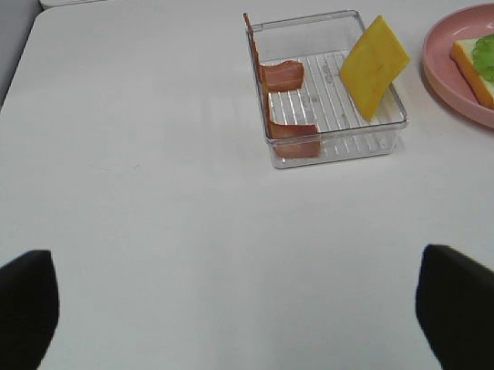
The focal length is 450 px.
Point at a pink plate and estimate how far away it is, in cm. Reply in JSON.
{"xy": [477, 21], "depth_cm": 55.0}
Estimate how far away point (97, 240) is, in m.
0.422
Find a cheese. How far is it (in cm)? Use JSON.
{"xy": [377, 57], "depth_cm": 46.6}
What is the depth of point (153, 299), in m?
0.379
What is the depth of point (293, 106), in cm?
51.0
